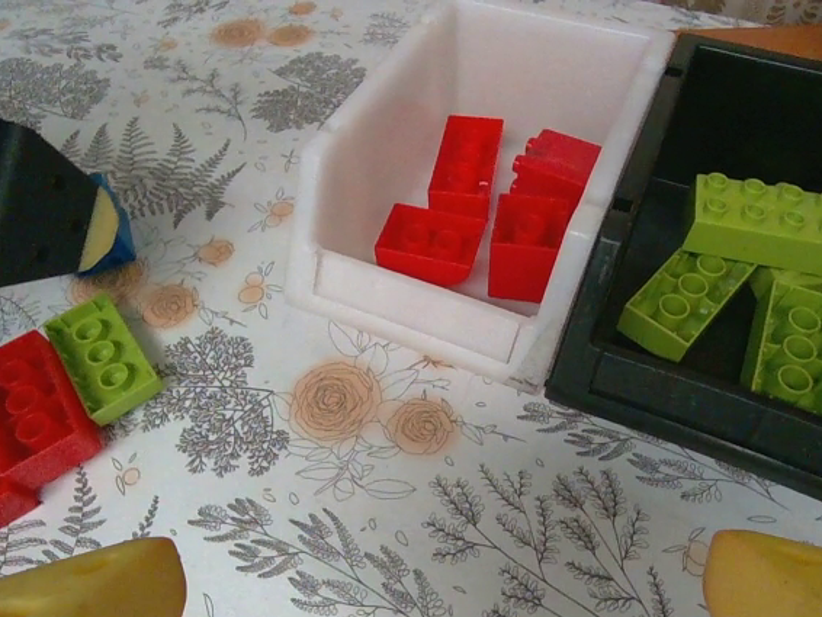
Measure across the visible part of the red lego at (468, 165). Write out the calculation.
True size ~ 3.1 cm
Edges: (437, 160), (495, 170)
Size in the image = sqrt((495 - 437)**2 + (170 - 160)**2) = 59 px
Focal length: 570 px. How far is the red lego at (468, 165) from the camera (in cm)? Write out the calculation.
Depth = focal length * true size / size in the image = 570 * 3.1 / 59 = 29.9 cm
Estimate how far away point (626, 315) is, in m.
0.249
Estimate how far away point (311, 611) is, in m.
0.210
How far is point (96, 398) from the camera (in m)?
0.249
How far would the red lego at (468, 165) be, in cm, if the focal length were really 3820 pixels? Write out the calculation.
Depth = focal length * true size / size in the image = 3820 * 3.1 / 59 = 200.7 cm
